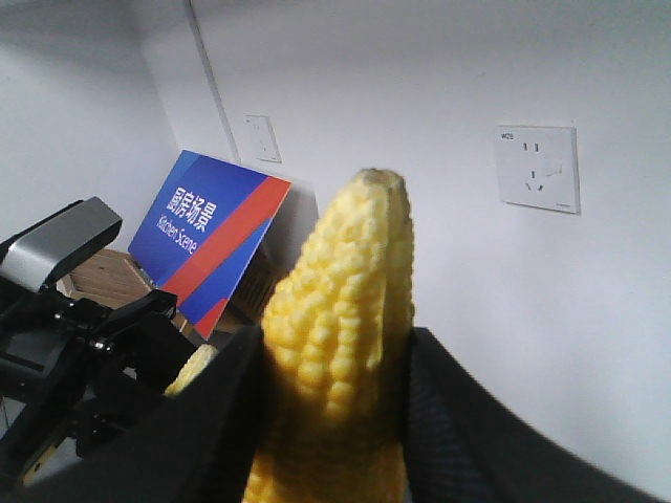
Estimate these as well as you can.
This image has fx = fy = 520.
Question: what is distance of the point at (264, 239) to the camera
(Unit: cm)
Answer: Close to 115.0 centimeters.

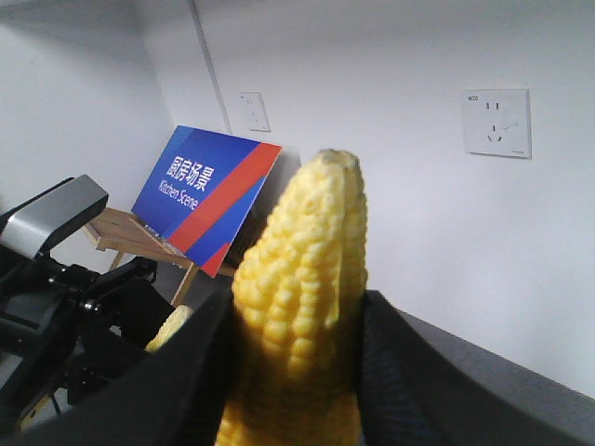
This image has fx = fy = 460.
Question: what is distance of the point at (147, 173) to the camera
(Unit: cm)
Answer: Close to 138.5 centimeters.

